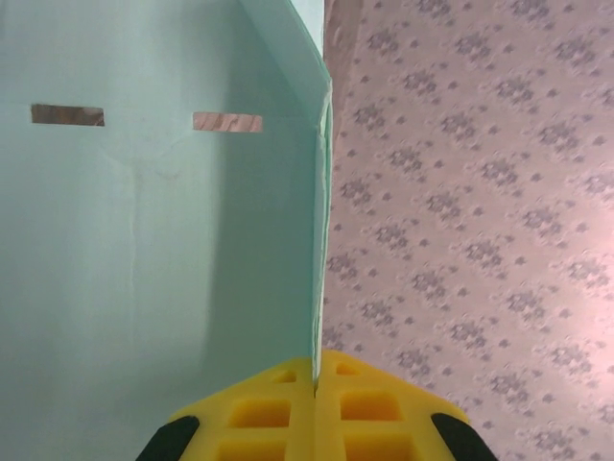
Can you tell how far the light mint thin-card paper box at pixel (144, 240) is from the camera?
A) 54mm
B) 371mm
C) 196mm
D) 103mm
D)
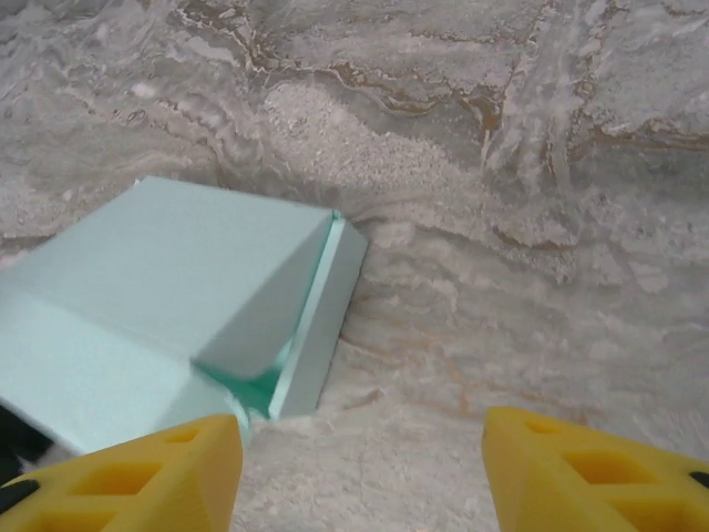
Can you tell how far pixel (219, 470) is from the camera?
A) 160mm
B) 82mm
B)
